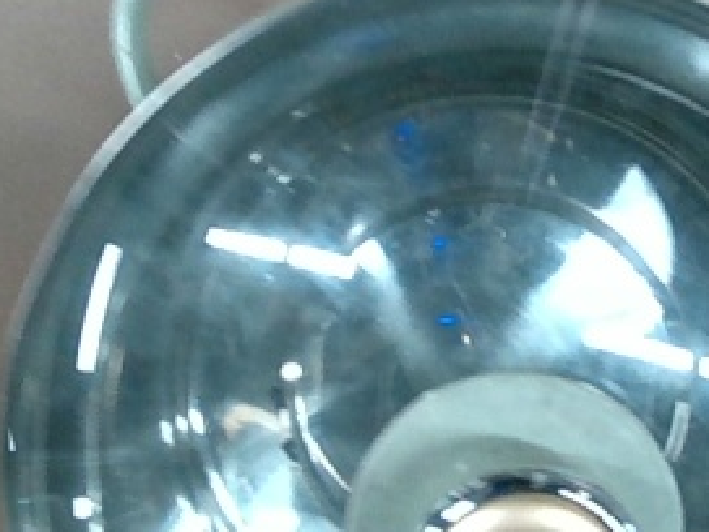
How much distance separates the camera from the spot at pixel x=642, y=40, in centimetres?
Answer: 22.8cm
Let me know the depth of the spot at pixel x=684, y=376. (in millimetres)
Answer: 305mm
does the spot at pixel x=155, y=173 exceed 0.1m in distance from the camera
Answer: yes
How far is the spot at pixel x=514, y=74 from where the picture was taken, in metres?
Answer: 0.252m
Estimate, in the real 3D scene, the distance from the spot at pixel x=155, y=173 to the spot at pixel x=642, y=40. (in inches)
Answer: 4.6in
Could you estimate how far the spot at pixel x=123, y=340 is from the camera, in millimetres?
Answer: 256mm
